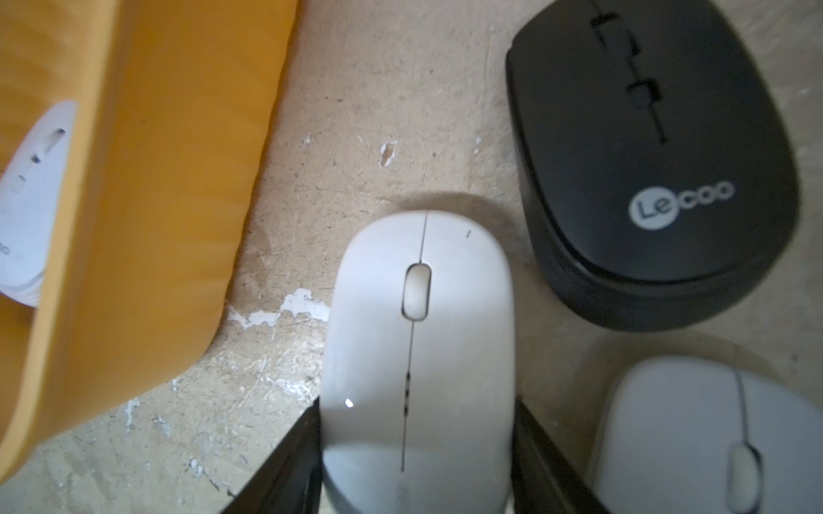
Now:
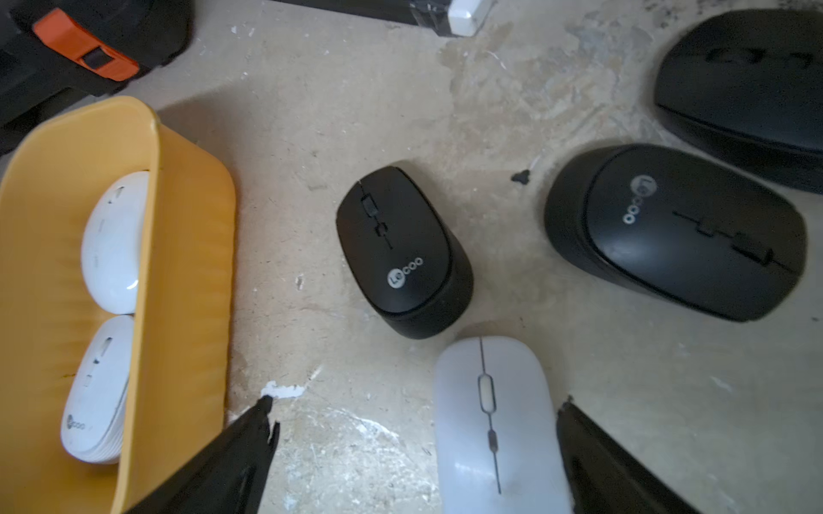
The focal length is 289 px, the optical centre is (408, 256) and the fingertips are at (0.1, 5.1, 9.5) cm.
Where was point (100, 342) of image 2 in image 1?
[45, 132]
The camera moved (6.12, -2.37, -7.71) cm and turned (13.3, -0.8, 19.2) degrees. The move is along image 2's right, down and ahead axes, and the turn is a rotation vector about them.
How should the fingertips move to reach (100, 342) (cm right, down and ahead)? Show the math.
In image 1: (45, 132)
Lens distortion: small
Without the rotation = (45, 132) rotated by (-13.3, 0.8, -19.2) degrees = (54, 323)
Parallax in x = 54 - 100 = -46 px
Pixels from centre = 54 - 408 = -354 px
Depth = (focal length * move right - pixels from centre * move ahead) / parallax = (289 * 6.12 - (-354) * (-7.71)) / (-46) = (1768.68 - 2729.34) / (-46) = -960.66 / (-46) = 20.9 cm
Right of the camera: about -22.4 cm
Down from the camera: about 5.8 cm
From the fingertips = (right, down, depth) - fingertips = (-22.4, 5.8, 20.9) - (0.1, 5.1, 9.5) = (-22.5, 0.7, 11.4) cm
Would closing now pinch that exact spot? no
